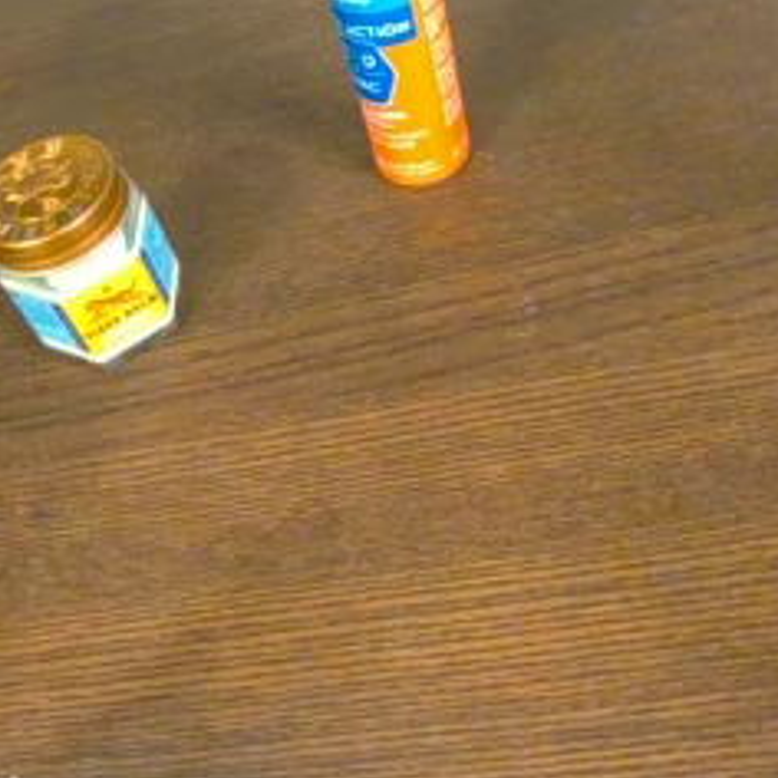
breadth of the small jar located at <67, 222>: 0.04 m
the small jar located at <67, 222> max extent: 0.06 m
